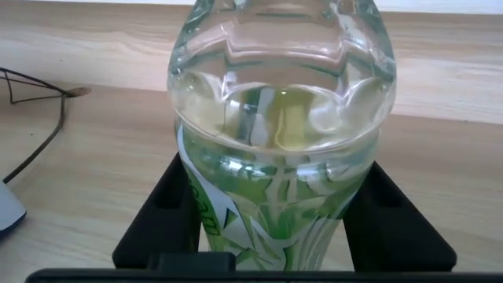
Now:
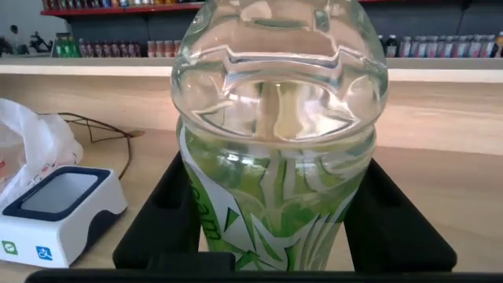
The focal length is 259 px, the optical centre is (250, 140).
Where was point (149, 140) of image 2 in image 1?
[95, 103]
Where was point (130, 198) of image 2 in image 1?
[41, 194]
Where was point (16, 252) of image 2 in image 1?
out of view
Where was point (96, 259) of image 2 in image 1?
out of view
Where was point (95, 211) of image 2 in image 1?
out of view
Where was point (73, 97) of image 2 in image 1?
out of view
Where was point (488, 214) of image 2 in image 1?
out of view
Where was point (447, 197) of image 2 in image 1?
out of view
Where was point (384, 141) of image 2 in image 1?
[408, 108]
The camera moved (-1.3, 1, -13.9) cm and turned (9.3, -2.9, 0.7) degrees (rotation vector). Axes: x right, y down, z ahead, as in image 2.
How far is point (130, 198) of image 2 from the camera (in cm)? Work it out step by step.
In image 1: (41, 194)
Lens distortion: small
With the camera's turn undone = (41, 194) rotated by (-9.3, 2.9, -0.7) degrees = (53, 239)
Shift in x = 53 - 130 = -77 px
Pixels from centre = 53 - 250 = -197 px
Depth = (focal length * move right - pixels from centre * move ahead) / shift = (259 * (-1.3) - (-197) * (-13.9)) / (-77) = (-336.7 - 2738.3) / (-77) = -3075 / (-77) = 39.9 cm
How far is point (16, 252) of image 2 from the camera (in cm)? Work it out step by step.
In image 1: out of view, so can't triangulate
Depth ~ 28.4 cm
